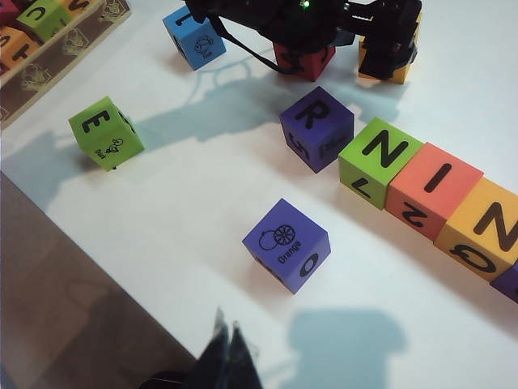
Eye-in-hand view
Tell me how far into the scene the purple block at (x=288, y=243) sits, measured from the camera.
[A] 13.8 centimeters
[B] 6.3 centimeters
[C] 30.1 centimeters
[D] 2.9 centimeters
C
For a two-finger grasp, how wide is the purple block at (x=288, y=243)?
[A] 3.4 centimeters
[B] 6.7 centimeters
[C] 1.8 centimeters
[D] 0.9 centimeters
B
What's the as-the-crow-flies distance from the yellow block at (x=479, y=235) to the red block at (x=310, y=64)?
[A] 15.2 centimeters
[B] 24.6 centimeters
B
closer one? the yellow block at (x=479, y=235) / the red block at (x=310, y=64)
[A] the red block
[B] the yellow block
B
